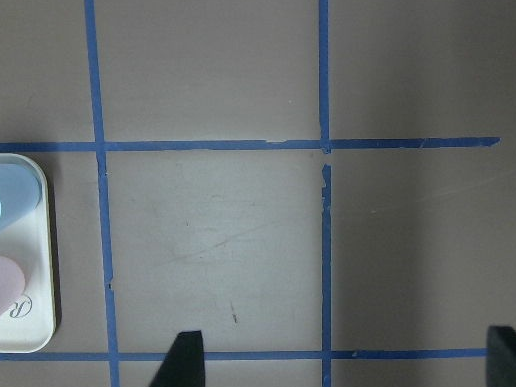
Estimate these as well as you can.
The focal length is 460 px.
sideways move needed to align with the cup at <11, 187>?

299mm to the left

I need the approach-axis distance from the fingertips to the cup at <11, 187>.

287mm

